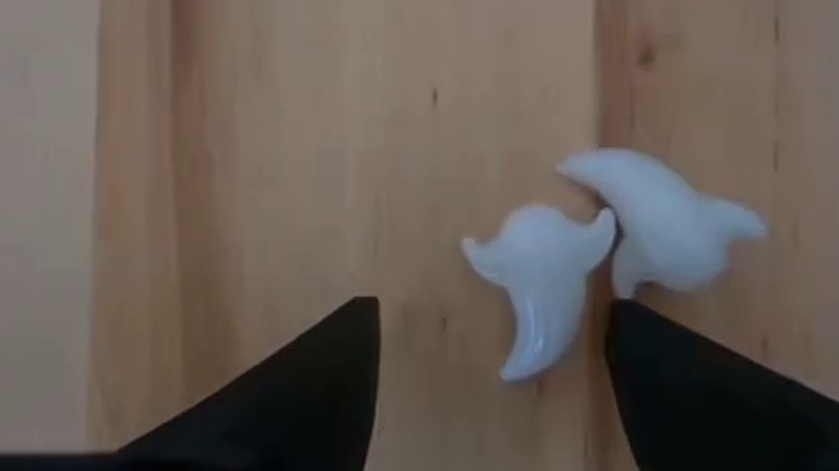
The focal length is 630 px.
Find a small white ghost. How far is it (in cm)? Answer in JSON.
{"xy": [545, 252], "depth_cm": 10.9}
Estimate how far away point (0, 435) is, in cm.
11.6
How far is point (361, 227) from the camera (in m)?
0.116
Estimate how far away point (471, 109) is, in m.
0.116
